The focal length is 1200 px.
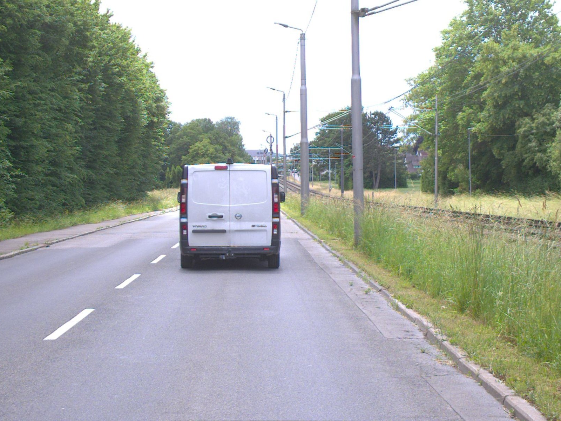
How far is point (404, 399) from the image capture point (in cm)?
871

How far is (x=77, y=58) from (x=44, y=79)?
10.0 metres

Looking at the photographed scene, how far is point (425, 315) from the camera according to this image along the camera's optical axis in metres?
13.8

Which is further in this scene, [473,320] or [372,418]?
[473,320]

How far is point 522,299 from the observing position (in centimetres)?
1108

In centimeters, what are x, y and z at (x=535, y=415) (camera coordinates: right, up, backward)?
(166, -133, -786)

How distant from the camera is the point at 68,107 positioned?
5868 centimetres

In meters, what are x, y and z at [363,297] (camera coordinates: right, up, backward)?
(1.15, -1.20, -16.61)

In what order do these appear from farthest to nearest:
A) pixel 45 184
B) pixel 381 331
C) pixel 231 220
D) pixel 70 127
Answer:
1. pixel 70 127
2. pixel 45 184
3. pixel 231 220
4. pixel 381 331

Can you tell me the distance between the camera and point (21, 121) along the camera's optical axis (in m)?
47.3

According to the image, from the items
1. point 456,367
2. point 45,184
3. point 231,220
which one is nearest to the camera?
point 456,367

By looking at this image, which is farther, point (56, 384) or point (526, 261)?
point (526, 261)

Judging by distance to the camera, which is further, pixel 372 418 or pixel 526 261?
pixel 526 261

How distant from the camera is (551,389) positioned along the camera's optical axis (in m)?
8.39

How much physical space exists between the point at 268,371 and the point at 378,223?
1502 cm

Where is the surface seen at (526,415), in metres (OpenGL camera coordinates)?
(1.61, -1.33, -7.90)

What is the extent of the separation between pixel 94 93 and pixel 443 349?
5511 cm

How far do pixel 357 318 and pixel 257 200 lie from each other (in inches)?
280

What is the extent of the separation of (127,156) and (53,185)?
2332 centimetres

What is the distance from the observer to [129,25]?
245ft

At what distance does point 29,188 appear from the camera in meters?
50.5

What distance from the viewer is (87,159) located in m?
67.1

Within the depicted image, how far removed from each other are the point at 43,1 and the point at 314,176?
52.8ft
